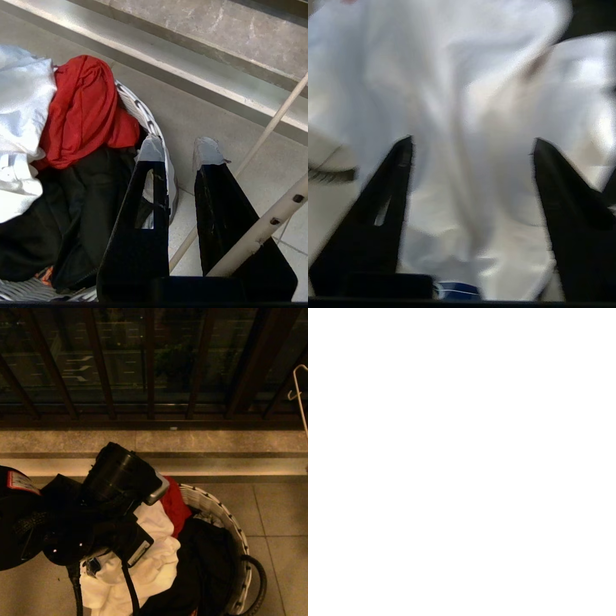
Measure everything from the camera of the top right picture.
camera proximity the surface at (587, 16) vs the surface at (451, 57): surface at (451, 57)
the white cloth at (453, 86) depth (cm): 16.7
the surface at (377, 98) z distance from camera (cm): 18.2
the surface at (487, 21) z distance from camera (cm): 16.7
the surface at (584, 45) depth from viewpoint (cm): 17.4
